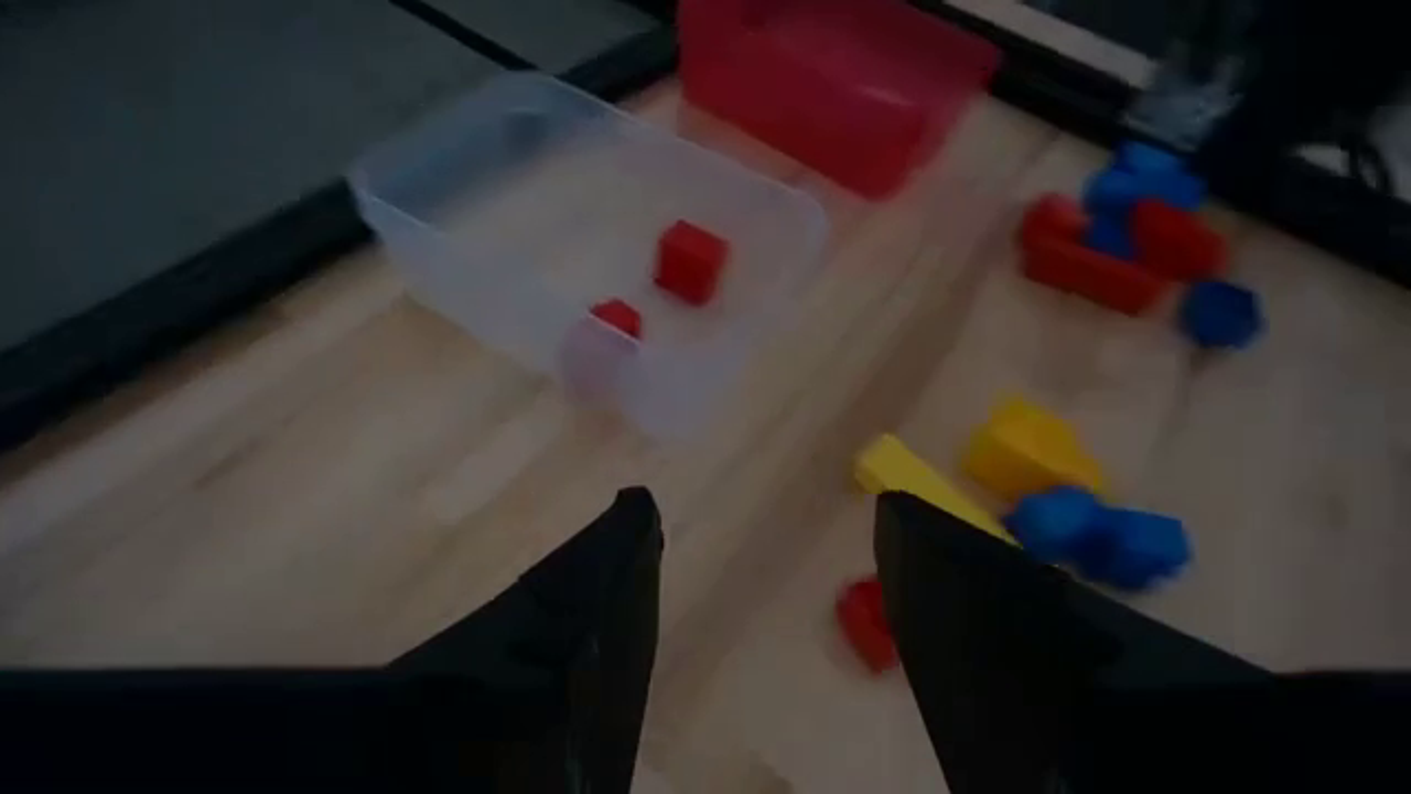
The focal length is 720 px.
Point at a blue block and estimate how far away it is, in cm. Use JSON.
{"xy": [1222, 318], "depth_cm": 40.2}
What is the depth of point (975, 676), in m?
0.076
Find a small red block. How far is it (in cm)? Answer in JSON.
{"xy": [860, 603], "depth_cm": 26.6}
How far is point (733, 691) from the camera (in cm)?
26.4
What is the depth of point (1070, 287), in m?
0.423
